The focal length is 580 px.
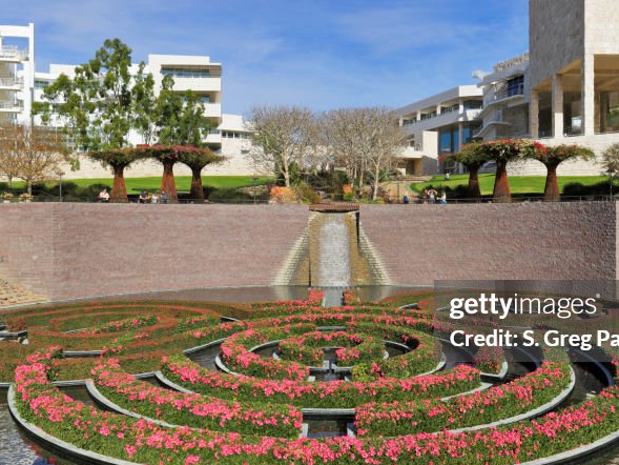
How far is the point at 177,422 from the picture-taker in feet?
47.4

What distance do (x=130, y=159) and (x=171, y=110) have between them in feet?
69.6

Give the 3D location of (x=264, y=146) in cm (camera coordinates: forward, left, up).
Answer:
(6533, 502, 958)

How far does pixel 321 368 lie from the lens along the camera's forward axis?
63.0ft

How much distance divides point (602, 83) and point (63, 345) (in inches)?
3075

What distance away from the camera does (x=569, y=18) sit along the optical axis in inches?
2534

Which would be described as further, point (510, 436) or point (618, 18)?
point (618, 18)

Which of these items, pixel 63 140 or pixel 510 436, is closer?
pixel 510 436

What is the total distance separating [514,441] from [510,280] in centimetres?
2735

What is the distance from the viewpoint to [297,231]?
42624mm

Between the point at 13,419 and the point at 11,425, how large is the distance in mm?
501

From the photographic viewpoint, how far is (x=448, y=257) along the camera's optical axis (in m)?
40.3

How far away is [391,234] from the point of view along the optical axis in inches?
1648

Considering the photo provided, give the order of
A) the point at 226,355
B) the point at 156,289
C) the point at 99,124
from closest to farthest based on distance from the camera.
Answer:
the point at 226,355, the point at 156,289, the point at 99,124

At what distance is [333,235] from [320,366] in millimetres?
23833

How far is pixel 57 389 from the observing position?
1671 cm

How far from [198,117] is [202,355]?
148ft

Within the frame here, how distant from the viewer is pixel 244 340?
21.4 metres

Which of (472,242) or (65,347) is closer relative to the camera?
(65,347)

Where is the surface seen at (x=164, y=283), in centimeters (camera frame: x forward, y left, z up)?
(3912, 957, -337)

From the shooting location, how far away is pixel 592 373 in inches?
749

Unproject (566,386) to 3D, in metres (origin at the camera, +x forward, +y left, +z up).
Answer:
(16.76, -7.46, -4.45)

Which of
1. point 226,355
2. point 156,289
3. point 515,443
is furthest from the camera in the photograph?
point 156,289
